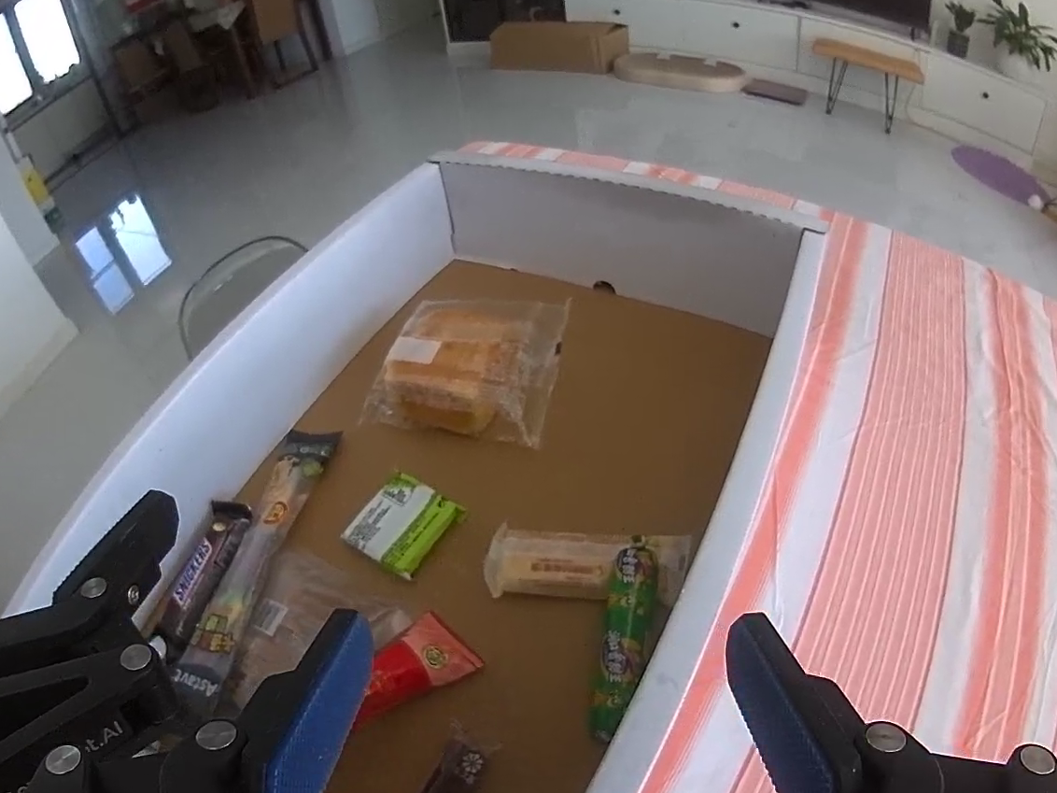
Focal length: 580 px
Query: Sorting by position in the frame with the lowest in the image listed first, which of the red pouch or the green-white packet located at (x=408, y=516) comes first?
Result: the red pouch
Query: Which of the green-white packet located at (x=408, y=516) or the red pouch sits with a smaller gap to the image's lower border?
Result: the red pouch
